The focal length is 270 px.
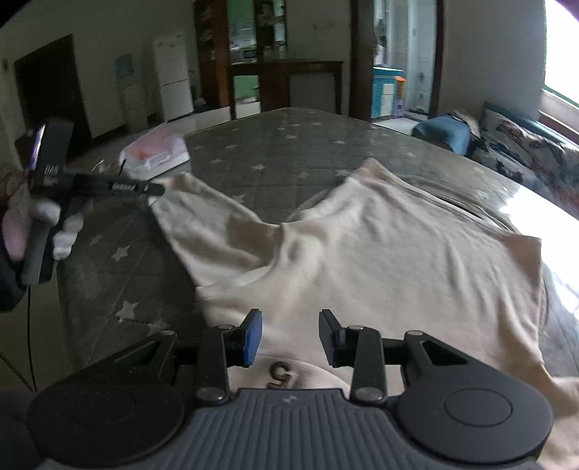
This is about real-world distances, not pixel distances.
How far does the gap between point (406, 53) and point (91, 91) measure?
4.814m

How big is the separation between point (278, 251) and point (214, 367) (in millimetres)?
173

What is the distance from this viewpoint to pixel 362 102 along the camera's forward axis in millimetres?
2187

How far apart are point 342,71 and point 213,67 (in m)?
2.546

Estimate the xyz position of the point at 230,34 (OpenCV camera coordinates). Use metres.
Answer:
(-0.982, -3.643, 3.360)

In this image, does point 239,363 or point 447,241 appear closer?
point 239,363

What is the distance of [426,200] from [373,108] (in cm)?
298.5

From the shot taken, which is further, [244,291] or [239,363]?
[244,291]

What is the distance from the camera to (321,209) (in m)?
0.303

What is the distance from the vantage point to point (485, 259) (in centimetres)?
24.1

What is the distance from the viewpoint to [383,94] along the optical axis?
8.853ft

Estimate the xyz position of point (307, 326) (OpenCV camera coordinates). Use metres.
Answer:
(0.013, 0.056, 0.193)

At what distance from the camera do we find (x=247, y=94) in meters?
4.032

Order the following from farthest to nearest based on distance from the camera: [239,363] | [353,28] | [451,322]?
[353,28] → [451,322] → [239,363]

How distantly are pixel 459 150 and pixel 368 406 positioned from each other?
149.2cm

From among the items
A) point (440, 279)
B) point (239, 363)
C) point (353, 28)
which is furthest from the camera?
point (353, 28)

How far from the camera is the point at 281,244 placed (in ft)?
0.800

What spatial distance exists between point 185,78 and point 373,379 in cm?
445.9

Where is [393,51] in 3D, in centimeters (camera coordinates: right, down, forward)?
(158.9, -304.2, 302.6)

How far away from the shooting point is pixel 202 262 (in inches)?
9.86

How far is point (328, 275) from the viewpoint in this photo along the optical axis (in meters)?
0.233

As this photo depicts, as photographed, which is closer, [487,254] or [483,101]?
[487,254]

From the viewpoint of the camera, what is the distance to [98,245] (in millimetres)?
285
